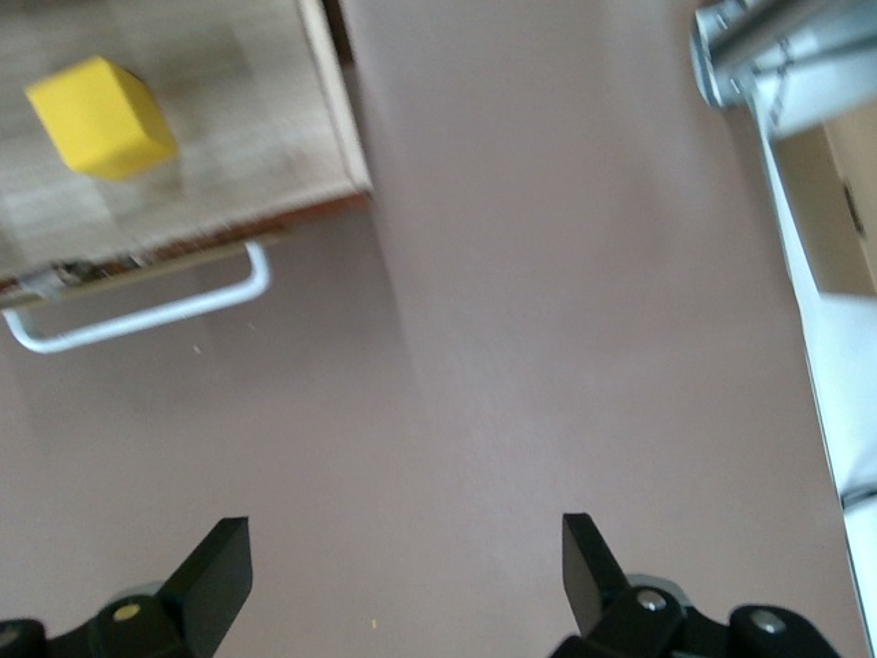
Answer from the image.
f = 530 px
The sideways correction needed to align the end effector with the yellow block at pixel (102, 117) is 18.3cm left.
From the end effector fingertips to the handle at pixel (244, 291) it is 23.5cm.
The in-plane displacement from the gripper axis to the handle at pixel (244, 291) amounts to 11.7cm left and 6.4cm up.
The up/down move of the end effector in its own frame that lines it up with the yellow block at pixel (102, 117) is 16.6cm up.
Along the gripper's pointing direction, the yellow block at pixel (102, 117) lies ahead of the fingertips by 16.0cm.
